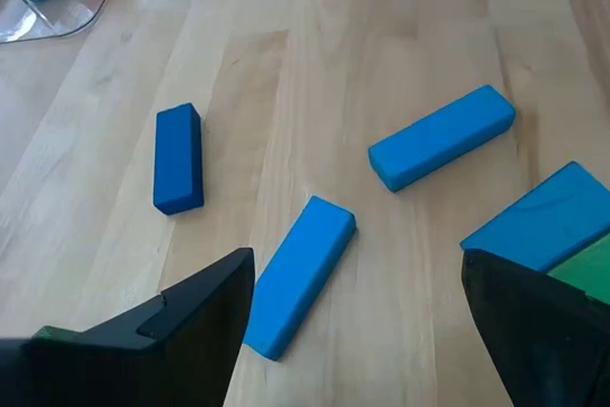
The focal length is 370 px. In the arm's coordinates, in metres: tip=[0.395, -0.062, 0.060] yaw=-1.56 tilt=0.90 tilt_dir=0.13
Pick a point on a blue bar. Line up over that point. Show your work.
Blue bar: pixel (299, 276)
Going straight down, the gripper lands at: (368, 323)
Gap right in the image ≈ -0.030 m
Gap up in the image ≈ 0.019 m
Image right, in the arm's axes = (cos(yaw), sin(yaw)) = (cos(-1.56), sin(-1.56)) = (0.011, -1.000)
Image up, in the arm's axes = (-sin(yaw), cos(yaw)) = (1.000, 0.011)
Move = gap right × image right + gap up × image up = -0.030 × (0.011, -1.000) + 0.019 × (1.000, 0.011) = (0.019, 0.030) m
New position = tip + move = (0.395, -0.062) + (0.019, 0.030) = (0.414, -0.032) m
Length of the move = √(0.019² + 0.030²) = 0.036 m
Lined up to begin with (within 0.02 m)? 0.036 ≥ 0.02, so no
